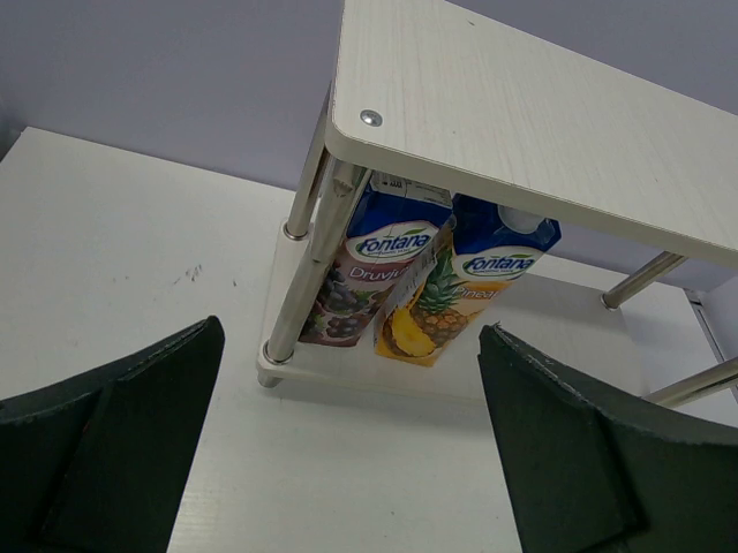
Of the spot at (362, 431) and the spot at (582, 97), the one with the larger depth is the spot at (362, 431).
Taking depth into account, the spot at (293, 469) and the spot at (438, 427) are 17.7cm apart.
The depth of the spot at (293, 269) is 51.6cm.
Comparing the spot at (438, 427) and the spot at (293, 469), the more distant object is the spot at (438, 427).
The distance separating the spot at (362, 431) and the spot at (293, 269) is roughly 19.7cm.
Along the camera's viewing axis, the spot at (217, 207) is 60.1cm out.
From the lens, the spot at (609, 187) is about 27.1cm away.
